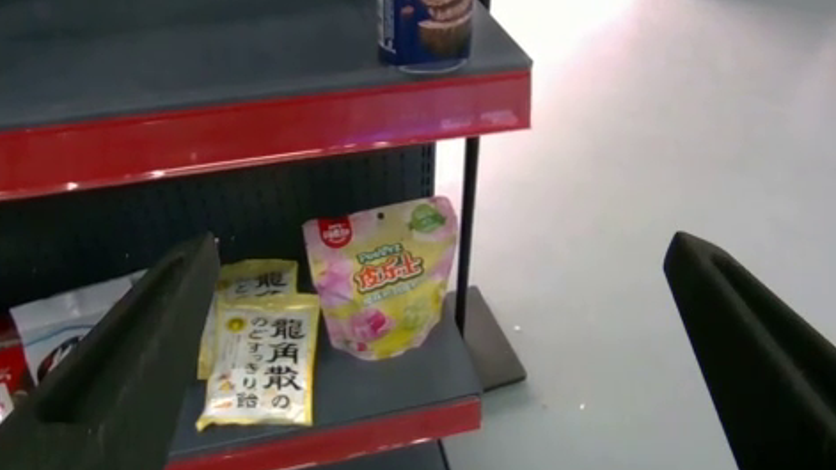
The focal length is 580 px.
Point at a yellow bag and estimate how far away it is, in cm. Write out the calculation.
Position in the image: (258, 355)
Edges: (215, 359), (312, 367)
Size in the image = √((312 − 215)² + (367 − 359)²) = 97 px
Actual size ≈ 11.9 cm
Depth = focal length × actual size / size in the image = 580 × 11.9 / 97 = 71.2 cm
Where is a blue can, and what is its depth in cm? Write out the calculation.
Position in the image: (423, 7)
Edges: (377, 13), (473, 13)
Size in the image = 473 − 377 = 96 px
Actual size ≈ 6.3 cm
Depth = focal length × actual size / size in the image = 580 × 6.3 / 96 = 38.1 cm
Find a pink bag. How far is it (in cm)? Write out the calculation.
Position in the image: (380, 282)
Edges: (318, 295), (451, 268)
Size in the image = √((451 − 318)² + (295 − 268)²) = 136 px
Actual size ≈ 16.0 cm
Depth = focal length × actual size / size in the image = 580 × 16.0 / 136 = 68.2 cm
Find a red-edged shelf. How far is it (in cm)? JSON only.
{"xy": [185, 141], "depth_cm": 37.3}
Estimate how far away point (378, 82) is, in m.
0.389
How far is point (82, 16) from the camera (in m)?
0.487
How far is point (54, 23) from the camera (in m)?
0.478
